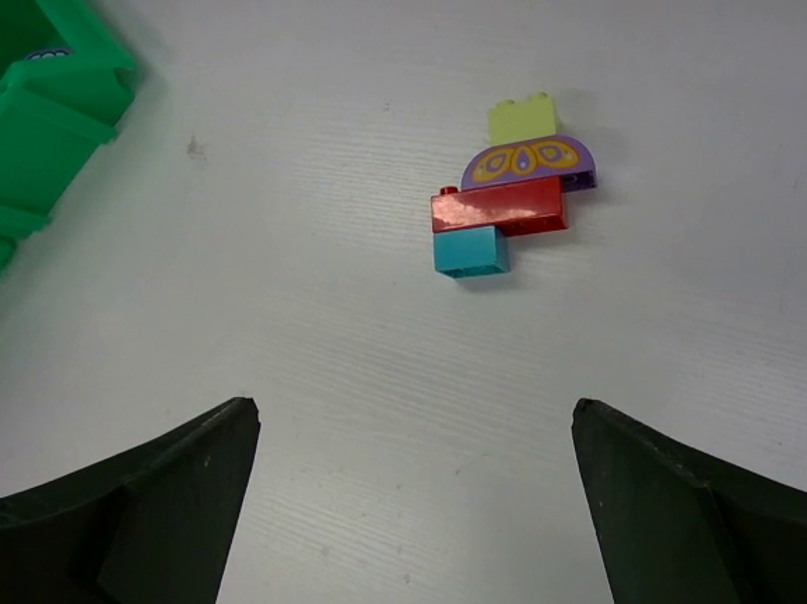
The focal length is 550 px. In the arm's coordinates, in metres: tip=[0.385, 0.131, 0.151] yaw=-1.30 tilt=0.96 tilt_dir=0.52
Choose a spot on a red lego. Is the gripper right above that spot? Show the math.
Red lego: pixel (523, 209)
Going straight down, the gripper lands at: (513, 388)
Offset right in the image ≈ 0.012 m
Offset up in the image ≈ 0.086 m
Image right, in the arm's axes = (cos(yaw), sin(yaw)) = (cos(-1.30), sin(-1.30)) = (0.267, -0.964)
Image up, in the arm's axes = (-sin(yaw), cos(yaw)) = (0.964, 0.267)
Move = offset right × image right + offset up × image up = 0.012 × (0.267, -0.964) + 0.086 × (0.964, 0.267) = (0.086, 0.011) m
New position = tip + move = (0.385, 0.131) + (0.086, 0.011) = (0.471, 0.142) m
Distance to move = √(0.086² + 0.011²) = 0.087 m
Lined up (within 0.02 m)? 0.087 ≥ 0.02, so no
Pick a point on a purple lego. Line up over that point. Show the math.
Purple lego: pixel (561, 157)
Going straight down, the gripper lands at: (513, 388)
Offset right in the image ≈ 0.031 m
Offset up in the image ≈ 0.108 m
Image right, in the arm's axes = (cos(yaw), sin(yaw)) = (cos(-1.30), sin(-1.30)) = (0.267, -0.964)
Image up, in the arm's axes = (-sin(yaw), cos(yaw)) = (0.964, 0.267)
Move = offset right × image right + offset up × image up = 0.031 × (0.267, -0.964) + 0.108 × (0.964, 0.267) = (0.112, -0.001) m
New position = tip + move = (0.385, 0.131) + (0.112, -0.001) = (0.497, 0.130) m
Distance to move = √(0.112² + (-0.001)²) = 0.112 m
Lined up to begin with (within 0.02 m)? 0.112 ≥ 0.02, so no
